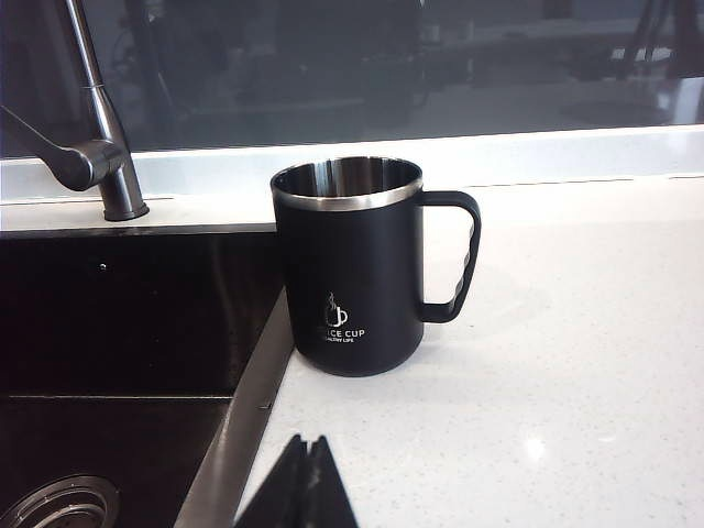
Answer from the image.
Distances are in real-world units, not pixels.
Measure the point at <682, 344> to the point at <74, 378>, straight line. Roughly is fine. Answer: approx. 592 millimeters
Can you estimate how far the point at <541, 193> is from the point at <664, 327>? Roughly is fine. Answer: approx. 267 millimeters
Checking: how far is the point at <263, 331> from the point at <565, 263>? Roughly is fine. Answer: approx. 244 millimeters
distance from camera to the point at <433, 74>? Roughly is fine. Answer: approx. 557 millimeters
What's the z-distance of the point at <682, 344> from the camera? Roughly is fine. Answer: approx. 297 millimeters
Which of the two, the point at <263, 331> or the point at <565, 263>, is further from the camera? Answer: the point at <565, 263>
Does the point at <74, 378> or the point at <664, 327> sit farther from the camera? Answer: the point at <74, 378>
